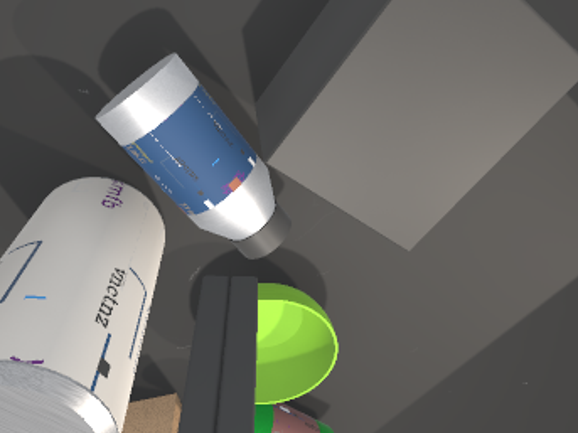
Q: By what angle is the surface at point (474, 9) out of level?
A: 0 deg
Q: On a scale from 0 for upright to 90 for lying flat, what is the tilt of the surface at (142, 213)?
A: 0 deg
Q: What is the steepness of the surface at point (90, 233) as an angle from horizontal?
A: 90 deg
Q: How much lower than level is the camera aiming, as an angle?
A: 58 deg
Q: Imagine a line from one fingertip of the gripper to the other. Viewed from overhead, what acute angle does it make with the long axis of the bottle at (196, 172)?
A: 54 deg
